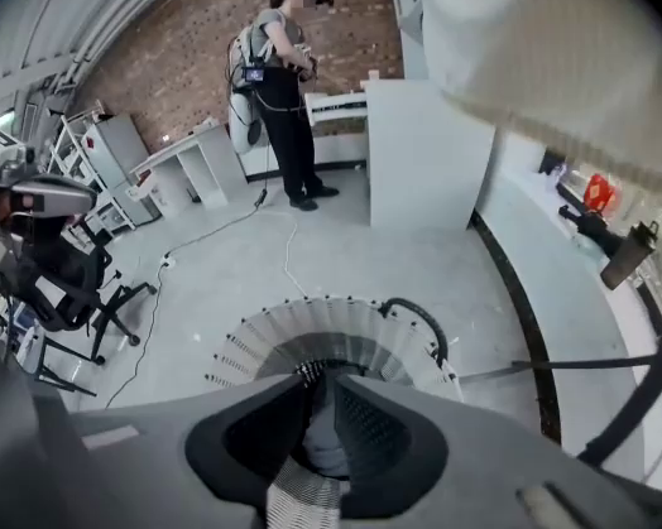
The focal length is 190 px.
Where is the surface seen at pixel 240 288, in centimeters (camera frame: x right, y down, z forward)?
(-46.5, 11.9, 91.6)

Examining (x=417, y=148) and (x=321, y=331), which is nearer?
(x=321, y=331)

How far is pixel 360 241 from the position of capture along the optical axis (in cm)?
105.4

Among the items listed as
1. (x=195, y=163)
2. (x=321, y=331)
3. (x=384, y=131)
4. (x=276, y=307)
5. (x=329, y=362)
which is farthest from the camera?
(x=195, y=163)

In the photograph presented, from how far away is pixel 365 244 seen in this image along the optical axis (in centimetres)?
103.5

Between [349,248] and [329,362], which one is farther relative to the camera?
[349,248]

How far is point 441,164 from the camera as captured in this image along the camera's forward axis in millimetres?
807

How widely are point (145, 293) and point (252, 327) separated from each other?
1326mm

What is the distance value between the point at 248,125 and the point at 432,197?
1.144 metres

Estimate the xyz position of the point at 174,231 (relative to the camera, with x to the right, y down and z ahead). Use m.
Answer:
(-1.525, -0.359, 1.551)

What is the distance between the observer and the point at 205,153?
138.2 centimetres

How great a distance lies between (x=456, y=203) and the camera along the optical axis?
929mm

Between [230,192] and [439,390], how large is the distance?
215.5 centimetres

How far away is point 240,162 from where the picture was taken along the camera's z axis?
1.926 meters

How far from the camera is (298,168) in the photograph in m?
1.206

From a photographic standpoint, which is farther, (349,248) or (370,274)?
(349,248)

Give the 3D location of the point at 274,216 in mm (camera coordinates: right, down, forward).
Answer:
(-415, -364, 1381)

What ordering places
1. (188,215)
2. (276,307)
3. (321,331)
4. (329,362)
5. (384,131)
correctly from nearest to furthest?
(276,307) → (321,331) → (329,362) → (384,131) → (188,215)

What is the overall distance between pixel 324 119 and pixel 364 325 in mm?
871

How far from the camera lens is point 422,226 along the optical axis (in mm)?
1068

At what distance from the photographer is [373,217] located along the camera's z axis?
1085mm

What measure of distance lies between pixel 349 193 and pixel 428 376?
1.438 meters

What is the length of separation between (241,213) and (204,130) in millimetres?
862
